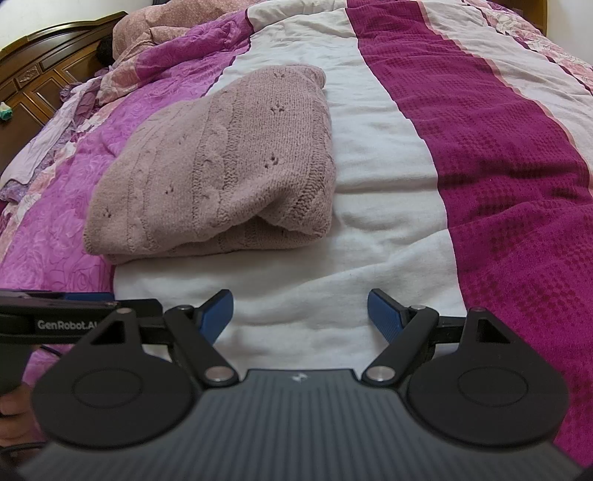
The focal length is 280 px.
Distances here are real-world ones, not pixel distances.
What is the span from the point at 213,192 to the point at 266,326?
88 millimetres

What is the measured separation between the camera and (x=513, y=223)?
141 mm

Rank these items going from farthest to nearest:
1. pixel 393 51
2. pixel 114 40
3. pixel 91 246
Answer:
pixel 114 40
pixel 393 51
pixel 91 246

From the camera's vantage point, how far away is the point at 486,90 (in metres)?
0.247

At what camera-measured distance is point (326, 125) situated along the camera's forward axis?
0.189 meters

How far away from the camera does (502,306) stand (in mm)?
115

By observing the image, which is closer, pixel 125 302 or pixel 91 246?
pixel 125 302

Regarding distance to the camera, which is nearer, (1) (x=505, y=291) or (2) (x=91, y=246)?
(1) (x=505, y=291)

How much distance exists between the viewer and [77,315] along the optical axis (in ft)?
0.371

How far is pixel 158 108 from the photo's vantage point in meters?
0.467

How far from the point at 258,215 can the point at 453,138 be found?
170 mm

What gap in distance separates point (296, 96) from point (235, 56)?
0.492 metres

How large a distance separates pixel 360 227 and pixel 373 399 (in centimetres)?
14.3

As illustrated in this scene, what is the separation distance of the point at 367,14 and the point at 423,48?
24.4cm

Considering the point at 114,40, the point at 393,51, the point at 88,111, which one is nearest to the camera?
the point at 393,51

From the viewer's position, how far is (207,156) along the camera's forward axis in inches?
6.63

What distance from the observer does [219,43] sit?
25.20 inches

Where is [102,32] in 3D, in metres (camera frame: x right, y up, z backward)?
(-1.367, 1.361, -1.149)

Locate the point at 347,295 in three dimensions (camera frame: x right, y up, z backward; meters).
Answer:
(0.028, -0.039, -0.159)

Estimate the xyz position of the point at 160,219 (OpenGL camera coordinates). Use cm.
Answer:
(-9.7, 0.6, -17.4)

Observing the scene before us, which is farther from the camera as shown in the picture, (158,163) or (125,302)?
(158,163)

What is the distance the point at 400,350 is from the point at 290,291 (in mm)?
109

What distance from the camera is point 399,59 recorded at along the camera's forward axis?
330mm
